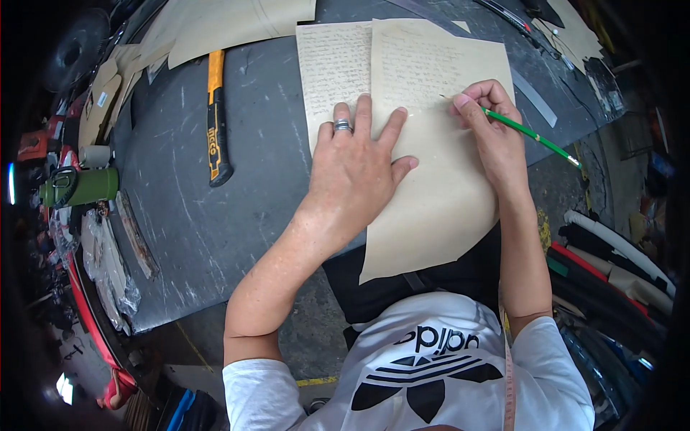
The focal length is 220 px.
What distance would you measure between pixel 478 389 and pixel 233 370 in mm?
301

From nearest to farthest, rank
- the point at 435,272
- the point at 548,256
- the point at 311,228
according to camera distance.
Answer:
the point at 311,228
the point at 435,272
the point at 548,256

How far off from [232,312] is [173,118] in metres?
0.39

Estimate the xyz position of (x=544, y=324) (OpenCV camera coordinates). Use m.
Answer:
(0.285, 0.142, 0.194)

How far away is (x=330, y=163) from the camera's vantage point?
0.692 feet

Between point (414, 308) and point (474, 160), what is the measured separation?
0.26 m

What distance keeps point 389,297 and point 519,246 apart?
0.30 m

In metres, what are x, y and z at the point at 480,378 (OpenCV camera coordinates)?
(0.160, 0.182, 0.178)

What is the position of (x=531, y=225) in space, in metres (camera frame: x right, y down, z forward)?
(0.230, 0.000, 0.203)

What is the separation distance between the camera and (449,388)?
0.18 metres

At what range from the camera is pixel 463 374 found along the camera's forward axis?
0.20 meters

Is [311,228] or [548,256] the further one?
[548,256]

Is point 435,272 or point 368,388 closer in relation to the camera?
point 368,388

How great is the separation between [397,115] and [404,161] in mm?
59

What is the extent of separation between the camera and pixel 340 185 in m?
0.20

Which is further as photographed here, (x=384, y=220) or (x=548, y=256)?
(x=548, y=256)

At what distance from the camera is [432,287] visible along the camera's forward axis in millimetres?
421

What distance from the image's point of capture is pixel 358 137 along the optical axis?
223mm

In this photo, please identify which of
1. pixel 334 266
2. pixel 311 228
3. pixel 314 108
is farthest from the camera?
pixel 334 266

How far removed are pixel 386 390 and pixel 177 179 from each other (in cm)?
48.2

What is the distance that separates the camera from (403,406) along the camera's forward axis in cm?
18.3

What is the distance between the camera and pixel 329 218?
0.636ft

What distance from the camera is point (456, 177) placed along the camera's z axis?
256 mm
